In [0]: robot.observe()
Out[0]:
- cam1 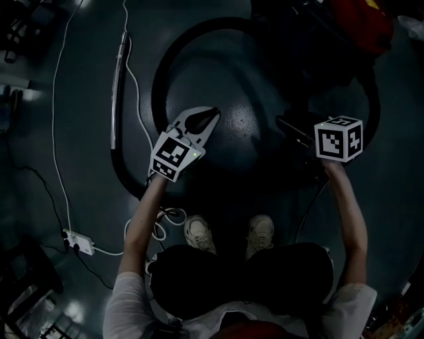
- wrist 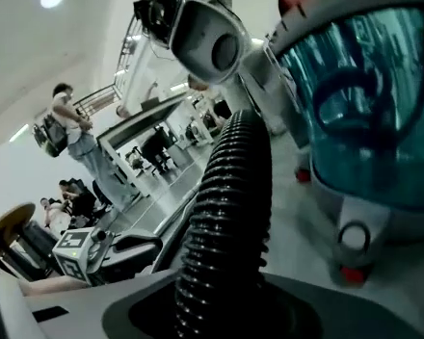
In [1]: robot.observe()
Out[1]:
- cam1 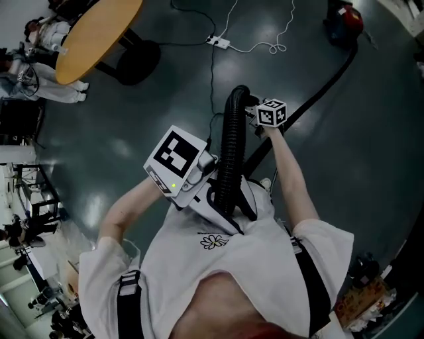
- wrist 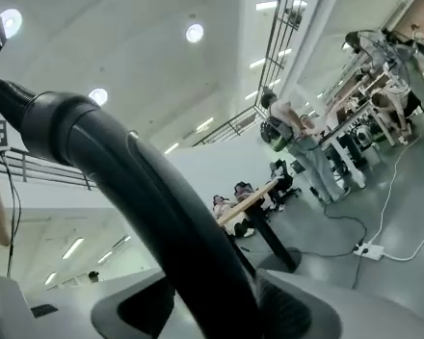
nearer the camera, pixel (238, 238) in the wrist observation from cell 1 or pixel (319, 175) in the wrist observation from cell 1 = pixel (319, 175) in the wrist observation from cell 1
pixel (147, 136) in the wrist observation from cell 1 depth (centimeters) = 694.3
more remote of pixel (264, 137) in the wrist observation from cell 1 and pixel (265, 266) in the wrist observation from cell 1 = pixel (264, 137) in the wrist observation from cell 1
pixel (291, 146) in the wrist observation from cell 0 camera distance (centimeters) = 71.1
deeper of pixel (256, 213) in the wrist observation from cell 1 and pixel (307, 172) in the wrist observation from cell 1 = pixel (307, 172) in the wrist observation from cell 1
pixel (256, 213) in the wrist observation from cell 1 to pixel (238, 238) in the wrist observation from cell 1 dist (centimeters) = 225.6
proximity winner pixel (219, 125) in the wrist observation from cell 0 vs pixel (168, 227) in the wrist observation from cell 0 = pixel (168, 227) in the wrist observation from cell 0
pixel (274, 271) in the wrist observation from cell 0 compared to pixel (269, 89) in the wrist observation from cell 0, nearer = pixel (274, 271) in the wrist observation from cell 0
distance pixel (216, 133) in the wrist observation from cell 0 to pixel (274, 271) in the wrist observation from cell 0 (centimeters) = 262.8
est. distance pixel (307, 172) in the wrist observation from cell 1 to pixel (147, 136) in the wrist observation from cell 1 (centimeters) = 700.9
